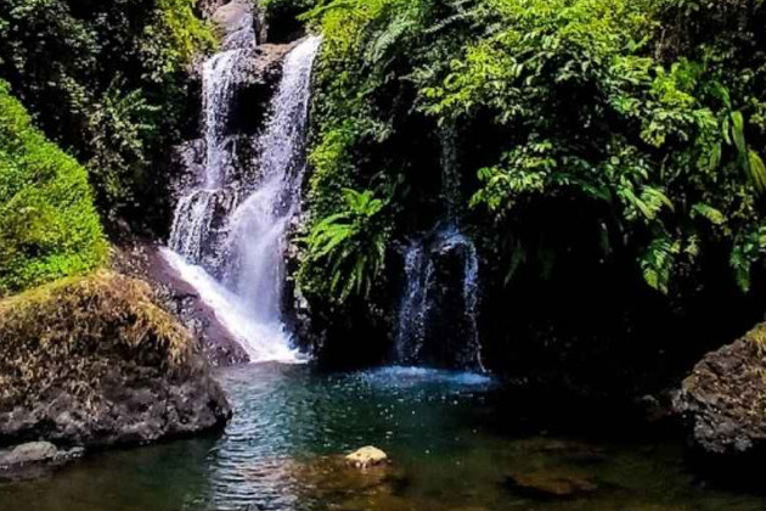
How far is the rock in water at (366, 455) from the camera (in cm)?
757.0
